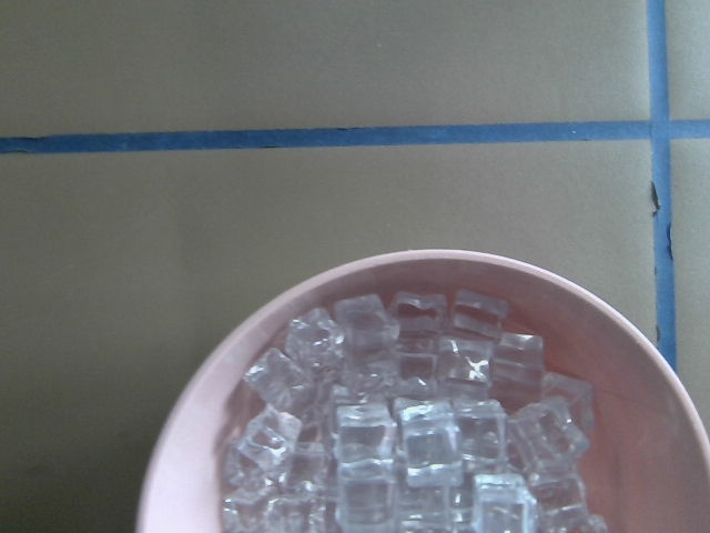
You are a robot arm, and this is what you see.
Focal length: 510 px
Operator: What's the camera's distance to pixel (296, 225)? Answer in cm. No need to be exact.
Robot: 28 cm.
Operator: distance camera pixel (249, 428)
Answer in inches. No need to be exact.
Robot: 9 in.
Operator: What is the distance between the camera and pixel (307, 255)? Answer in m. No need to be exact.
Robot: 0.28 m.
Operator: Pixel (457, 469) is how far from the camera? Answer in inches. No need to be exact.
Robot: 9 in.
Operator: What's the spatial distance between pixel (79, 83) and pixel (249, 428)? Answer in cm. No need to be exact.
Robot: 21 cm.
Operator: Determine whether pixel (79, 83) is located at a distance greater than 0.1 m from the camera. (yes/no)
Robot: Yes.
